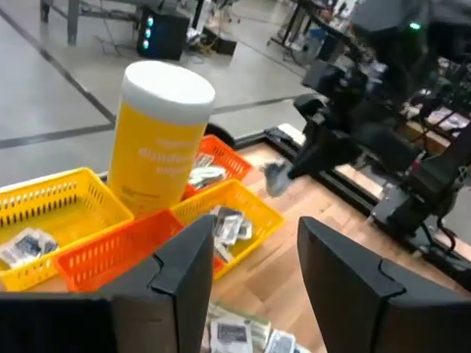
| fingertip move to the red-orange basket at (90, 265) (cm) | left 16.5, down 16.0, forward 20.7 |
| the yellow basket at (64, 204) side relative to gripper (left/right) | left |
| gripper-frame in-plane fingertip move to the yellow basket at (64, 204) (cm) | left 23.2, down 12.4 |
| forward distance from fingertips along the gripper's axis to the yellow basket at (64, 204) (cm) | 29.5 |
